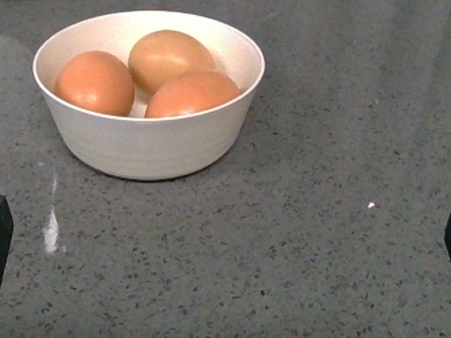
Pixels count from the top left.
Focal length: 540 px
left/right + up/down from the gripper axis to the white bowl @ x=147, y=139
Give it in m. Left 0.021 m / down 0.068 m.
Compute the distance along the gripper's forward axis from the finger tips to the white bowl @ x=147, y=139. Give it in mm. 119 mm.
